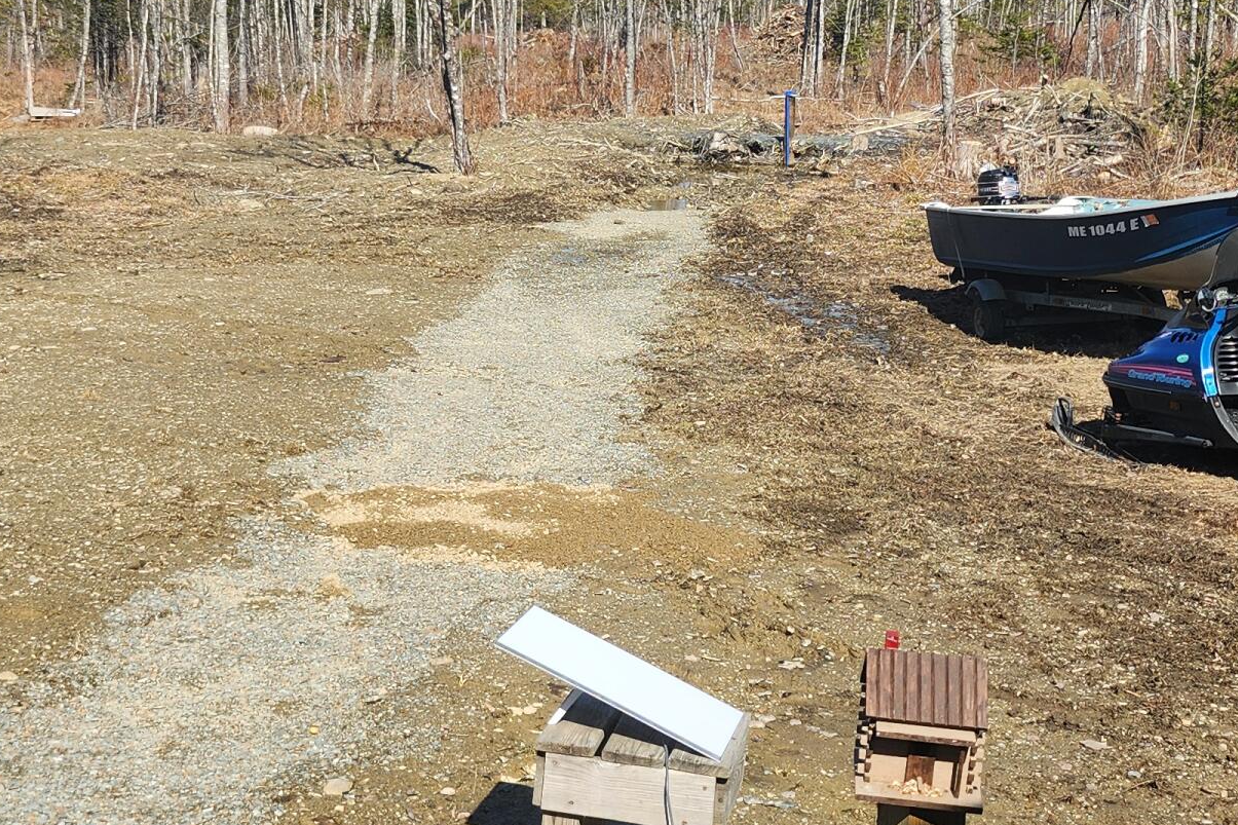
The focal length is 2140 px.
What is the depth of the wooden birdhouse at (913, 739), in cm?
305.0
